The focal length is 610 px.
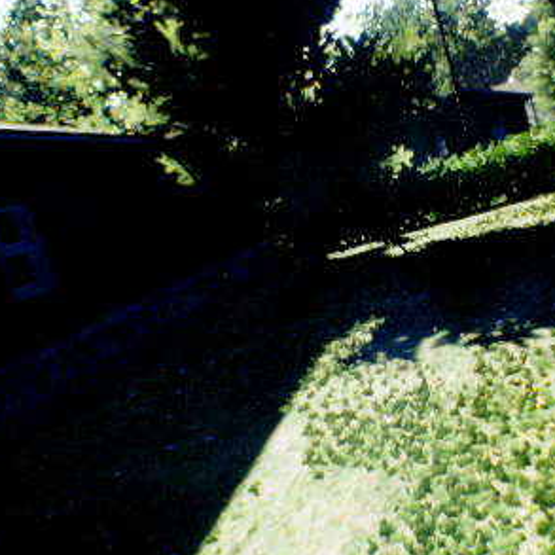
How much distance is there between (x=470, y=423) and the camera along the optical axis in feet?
17.2

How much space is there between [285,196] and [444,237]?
5060 mm

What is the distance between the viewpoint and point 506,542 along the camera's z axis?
3.60 m

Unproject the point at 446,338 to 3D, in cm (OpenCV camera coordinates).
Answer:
(231, 83, 801)

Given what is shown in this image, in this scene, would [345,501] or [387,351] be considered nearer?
[345,501]

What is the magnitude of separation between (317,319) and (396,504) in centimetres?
747

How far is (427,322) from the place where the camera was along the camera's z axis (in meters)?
8.86

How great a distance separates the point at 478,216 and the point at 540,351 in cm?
1399

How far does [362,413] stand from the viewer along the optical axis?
632cm

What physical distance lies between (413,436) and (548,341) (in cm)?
228

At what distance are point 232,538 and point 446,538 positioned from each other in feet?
6.02

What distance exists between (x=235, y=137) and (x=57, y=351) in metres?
8.25

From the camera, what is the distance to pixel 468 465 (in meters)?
4.64

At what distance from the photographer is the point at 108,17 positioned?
43.1ft

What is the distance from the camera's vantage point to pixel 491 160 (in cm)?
2066

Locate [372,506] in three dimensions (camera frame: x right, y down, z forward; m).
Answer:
(0.75, 1.74, 4.67)

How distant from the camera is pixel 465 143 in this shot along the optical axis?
160 feet

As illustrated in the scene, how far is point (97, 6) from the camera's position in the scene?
13333 mm

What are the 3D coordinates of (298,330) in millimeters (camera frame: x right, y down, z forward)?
(470, 973, 11472)
